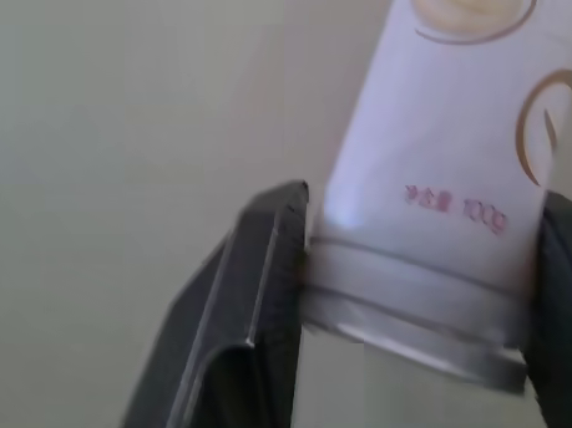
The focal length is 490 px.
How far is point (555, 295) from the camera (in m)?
0.071
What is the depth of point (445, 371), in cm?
6.8
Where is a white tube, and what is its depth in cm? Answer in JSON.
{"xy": [420, 270], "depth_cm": 7.3}
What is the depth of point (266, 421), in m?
0.065
